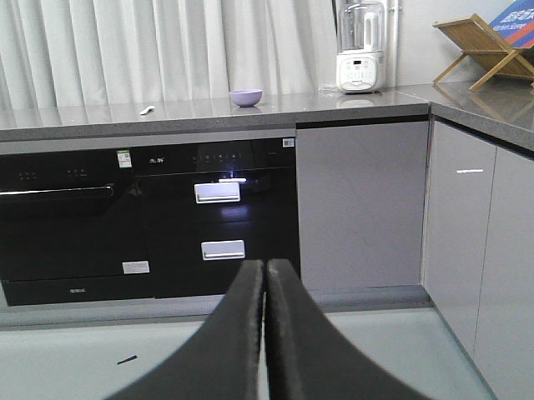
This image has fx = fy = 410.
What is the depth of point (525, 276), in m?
0.918
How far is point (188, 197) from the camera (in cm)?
152.5
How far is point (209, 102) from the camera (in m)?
1.847
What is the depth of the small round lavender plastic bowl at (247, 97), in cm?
158.3
